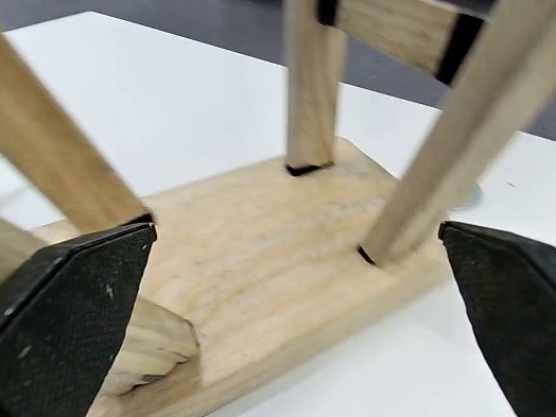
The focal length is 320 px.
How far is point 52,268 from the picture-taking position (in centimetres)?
6.3

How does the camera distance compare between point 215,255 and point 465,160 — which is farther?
point 215,255

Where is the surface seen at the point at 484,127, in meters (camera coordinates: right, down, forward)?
(0.077, -0.030, 0.115)

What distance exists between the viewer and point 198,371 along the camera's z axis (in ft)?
0.48

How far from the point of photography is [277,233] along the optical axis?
8.23 inches

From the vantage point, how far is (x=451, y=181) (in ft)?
0.44

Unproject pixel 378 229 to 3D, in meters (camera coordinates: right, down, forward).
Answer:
(0.055, 0.012, 0.174)

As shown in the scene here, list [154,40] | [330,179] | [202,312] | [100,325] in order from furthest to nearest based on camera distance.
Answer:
[154,40] → [330,179] → [202,312] → [100,325]

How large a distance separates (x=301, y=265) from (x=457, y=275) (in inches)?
4.24

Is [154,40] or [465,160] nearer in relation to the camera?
[465,160]

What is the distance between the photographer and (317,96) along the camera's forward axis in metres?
0.22

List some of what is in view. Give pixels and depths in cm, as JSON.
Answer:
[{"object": "seat board", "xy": [281, 256], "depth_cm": 19.4}]

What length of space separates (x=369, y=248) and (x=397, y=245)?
0.02 meters

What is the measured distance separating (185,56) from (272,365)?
0.47 meters

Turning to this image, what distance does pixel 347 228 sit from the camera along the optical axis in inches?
8.22

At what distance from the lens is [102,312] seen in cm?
7.6

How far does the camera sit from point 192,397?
0.14 m

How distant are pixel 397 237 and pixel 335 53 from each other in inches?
4.87
